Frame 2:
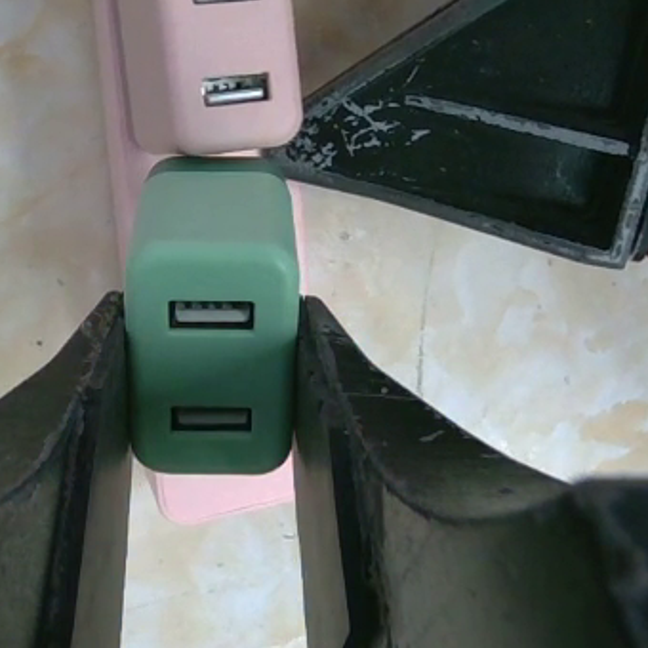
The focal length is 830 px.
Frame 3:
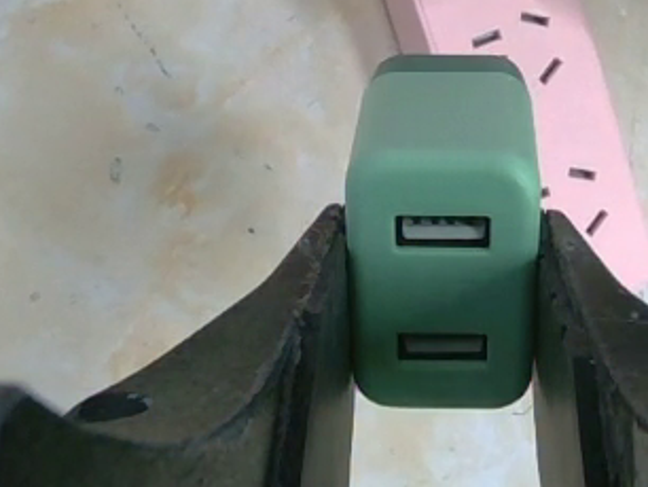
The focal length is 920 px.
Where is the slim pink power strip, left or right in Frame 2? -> left
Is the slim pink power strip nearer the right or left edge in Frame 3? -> right
